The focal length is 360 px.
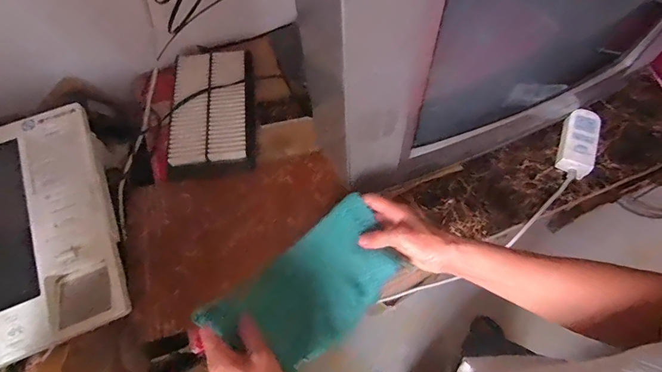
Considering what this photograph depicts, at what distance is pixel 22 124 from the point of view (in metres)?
0.613

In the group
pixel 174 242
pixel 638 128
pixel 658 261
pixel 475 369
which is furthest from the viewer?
pixel 658 261

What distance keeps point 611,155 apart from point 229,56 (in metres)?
0.769

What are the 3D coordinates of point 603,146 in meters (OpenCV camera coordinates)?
(0.507, -0.074, 0.675)

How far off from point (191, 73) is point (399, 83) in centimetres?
50.0

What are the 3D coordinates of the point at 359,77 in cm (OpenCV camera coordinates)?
(3.0, -11.1, 37.3)

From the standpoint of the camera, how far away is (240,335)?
0.398 meters

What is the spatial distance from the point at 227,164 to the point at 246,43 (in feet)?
0.901

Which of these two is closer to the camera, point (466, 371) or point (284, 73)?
point (466, 371)

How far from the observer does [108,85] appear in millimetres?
736

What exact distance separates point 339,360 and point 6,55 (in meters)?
1.166

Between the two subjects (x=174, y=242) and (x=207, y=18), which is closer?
(x=174, y=242)

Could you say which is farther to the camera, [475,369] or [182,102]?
[182,102]

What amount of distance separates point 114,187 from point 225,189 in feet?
0.629

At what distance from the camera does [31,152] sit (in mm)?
608

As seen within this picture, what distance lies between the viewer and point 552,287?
39.2cm

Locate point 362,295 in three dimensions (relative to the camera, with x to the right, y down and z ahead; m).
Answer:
(0.041, 0.139, 0.462)

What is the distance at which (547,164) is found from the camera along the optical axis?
0.650 m

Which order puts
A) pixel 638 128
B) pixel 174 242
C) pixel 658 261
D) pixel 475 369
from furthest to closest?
1. pixel 658 261
2. pixel 638 128
3. pixel 174 242
4. pixel 475 369

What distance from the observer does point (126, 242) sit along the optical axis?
607 mm

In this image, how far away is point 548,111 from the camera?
2.215 ft

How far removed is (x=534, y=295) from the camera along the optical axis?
0.400 m

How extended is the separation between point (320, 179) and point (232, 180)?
16.1 cm
